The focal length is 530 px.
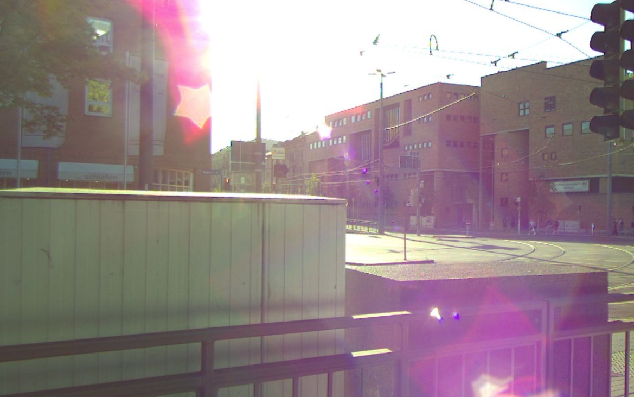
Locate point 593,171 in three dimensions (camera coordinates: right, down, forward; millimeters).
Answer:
(32778, -3040, 59895)

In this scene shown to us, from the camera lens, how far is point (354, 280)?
12167 millimetres

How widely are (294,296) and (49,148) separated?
20096 millimetres

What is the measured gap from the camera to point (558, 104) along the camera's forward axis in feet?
210

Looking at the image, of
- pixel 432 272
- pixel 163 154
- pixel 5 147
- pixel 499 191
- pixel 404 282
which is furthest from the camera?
pixel 499 191

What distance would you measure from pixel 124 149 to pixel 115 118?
500 centimetres

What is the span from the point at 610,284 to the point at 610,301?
2.49 m

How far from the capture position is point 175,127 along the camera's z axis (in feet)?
92.3

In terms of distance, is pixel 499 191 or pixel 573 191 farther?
pixel 499 191

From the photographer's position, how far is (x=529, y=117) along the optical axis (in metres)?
67.7

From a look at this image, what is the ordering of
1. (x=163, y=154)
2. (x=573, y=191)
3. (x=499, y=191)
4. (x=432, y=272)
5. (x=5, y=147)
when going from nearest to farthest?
(x=432, y=272), (x=5, y=147), (x=163, y=154), (x=573, y=191), (x=499, y=191)

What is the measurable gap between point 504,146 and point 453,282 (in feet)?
211

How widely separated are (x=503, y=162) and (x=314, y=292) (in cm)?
6657

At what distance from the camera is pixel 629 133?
4.76m

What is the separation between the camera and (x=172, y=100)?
28096 mm

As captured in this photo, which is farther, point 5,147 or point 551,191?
point 551,191

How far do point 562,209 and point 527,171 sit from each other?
7.09 meters

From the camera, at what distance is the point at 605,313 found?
8.02 metres

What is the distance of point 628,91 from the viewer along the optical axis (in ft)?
15.2

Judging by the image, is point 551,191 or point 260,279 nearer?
point 260,279

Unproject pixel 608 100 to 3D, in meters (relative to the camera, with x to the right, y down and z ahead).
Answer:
(2.84, -0.92, 4.91)

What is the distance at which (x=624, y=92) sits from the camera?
4690 millimetres

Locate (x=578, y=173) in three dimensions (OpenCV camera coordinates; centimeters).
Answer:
(3245, -297, 6283)
